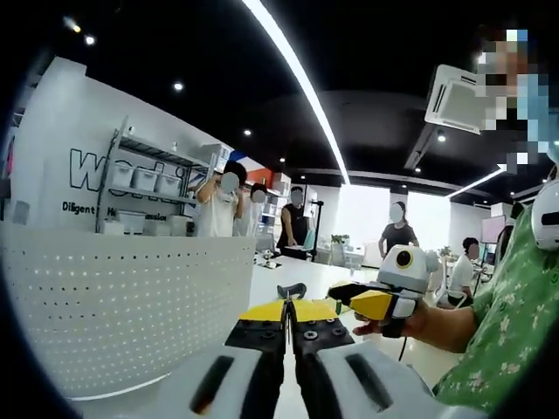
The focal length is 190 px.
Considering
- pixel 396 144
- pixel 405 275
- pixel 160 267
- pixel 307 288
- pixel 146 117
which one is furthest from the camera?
pixel 396 144

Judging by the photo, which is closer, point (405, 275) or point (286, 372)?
point (405, 275)

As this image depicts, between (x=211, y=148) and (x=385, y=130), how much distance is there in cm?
303.2

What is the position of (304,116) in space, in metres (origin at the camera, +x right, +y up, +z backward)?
(0.317, 1.661, -2.817)

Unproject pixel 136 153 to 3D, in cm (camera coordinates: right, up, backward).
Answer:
(-208.7, 85.8, -185.4)

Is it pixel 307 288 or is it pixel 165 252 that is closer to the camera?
pixel 165 252

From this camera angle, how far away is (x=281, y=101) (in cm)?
244.1

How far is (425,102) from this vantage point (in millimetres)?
1558

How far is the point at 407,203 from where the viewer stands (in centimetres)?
506.7

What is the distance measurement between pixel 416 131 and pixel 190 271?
352.4 centimetres

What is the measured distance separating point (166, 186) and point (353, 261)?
3123 mm

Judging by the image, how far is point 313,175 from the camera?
6.291 metres

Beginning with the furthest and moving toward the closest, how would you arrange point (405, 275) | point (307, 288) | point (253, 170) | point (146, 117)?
point (253, 170), point (146, 117), point (307, 288), point (405, 275)

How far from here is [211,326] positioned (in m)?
0.423

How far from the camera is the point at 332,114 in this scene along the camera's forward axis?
266.3cm

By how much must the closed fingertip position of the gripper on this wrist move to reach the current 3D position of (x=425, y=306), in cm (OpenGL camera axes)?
(20.8, -8.5, -6.3)

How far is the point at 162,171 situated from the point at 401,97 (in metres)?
3.570

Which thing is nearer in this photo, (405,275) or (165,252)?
(405,275)

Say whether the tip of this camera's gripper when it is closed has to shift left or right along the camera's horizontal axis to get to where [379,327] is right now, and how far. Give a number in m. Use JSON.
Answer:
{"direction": "right", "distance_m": 0.145}

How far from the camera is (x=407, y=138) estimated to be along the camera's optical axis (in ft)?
8.758

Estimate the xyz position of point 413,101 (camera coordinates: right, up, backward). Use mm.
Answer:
(1697, 1496, -1663)

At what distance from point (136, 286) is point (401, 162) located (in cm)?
497.2

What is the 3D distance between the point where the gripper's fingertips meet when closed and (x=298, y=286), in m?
0.954

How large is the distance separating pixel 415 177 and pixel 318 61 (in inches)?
166.39

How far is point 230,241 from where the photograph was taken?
0.477 metres

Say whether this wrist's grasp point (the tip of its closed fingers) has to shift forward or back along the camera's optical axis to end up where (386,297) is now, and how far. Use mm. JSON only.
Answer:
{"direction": "forward", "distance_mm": 20}

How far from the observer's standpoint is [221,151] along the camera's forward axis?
9.104 ft
